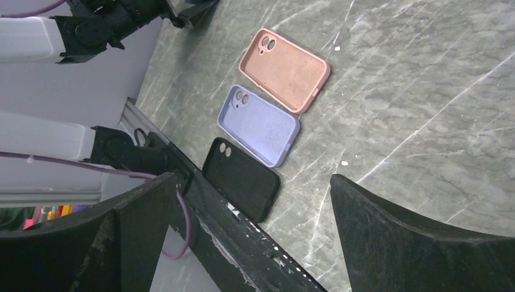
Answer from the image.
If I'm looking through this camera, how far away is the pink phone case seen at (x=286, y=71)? Approximately 0.368 meters.
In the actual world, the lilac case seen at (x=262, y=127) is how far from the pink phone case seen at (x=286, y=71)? ~0.086 meters
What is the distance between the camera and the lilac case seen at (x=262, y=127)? The lilac case seen at (x=262, y=127) sits about 0.384 meters away.
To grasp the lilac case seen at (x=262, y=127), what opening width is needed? 0.077 meters wide.
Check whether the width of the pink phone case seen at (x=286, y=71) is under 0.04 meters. No
